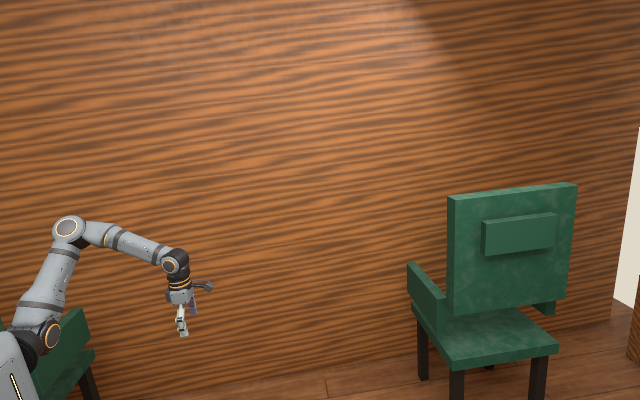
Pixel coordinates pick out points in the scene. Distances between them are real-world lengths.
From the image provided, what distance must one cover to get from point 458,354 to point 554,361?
41.25 inches

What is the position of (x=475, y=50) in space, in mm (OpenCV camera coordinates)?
(836, -804, 1837)

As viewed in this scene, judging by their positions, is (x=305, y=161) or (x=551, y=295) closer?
(x=551, y=295)

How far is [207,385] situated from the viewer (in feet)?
7.101

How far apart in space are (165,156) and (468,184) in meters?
1.713

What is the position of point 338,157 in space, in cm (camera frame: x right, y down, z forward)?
(10.3, -23.6, 189.6)

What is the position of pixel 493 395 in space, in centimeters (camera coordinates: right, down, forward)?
(98.1, 110.5, 193.1)

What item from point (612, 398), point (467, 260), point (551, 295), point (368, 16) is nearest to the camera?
point (467, 260)

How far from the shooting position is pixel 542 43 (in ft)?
6.136

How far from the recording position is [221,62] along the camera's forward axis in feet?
5.595

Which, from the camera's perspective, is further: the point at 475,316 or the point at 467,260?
the point at 475,316

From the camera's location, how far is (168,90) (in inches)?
67.28

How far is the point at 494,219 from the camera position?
4.482 feet

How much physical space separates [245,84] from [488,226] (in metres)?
1.314

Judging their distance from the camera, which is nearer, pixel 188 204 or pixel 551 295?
pixel 551 295

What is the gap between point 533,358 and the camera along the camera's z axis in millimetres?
1658

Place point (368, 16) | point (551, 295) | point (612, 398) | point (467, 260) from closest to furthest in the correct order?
1. point (467, 260)
2. point (551, 295)
3. point (368, 16)
4. point (612, 398)

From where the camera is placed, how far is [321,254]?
2.030 metres

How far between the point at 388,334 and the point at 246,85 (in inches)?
68.75

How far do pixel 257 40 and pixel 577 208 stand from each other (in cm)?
216.4

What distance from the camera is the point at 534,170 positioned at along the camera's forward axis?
80.96 inches

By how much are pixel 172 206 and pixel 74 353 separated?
2.711ft

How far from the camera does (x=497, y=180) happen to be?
6.707ft
